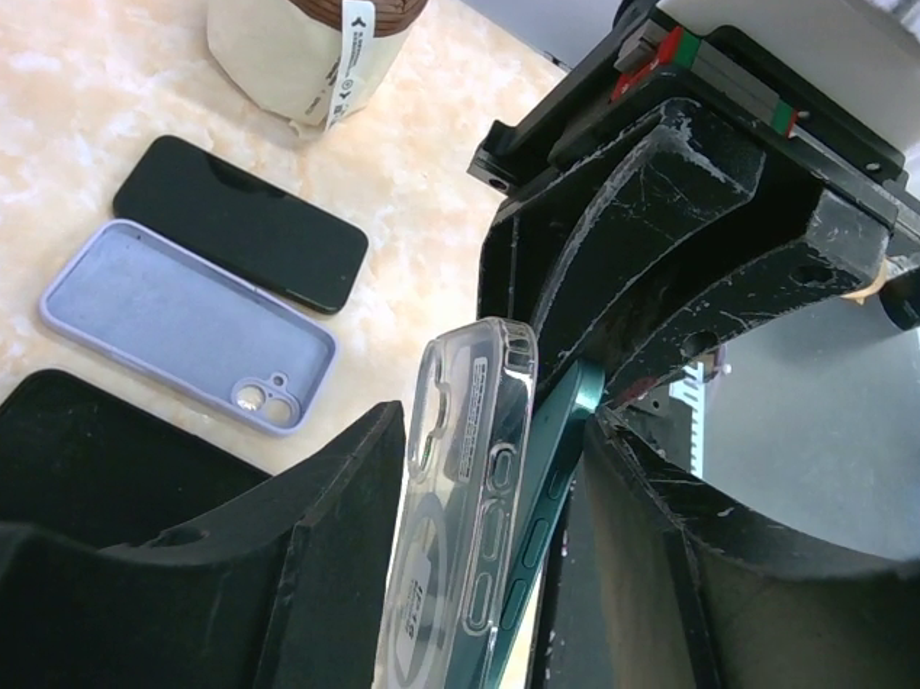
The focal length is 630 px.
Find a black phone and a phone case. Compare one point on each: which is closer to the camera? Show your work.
Black phone: at (206, 203), depth ≈ 39.2 cm
Phone case: at (137, 300), depth ≈ 35.2 cm
Compare the depths: 35.2 < 39.2
Answer: phone case
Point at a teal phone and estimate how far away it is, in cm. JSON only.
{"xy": [556, 428], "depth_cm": 15.3}
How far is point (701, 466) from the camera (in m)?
0.533
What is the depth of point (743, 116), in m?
0.117
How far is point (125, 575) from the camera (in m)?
0.042
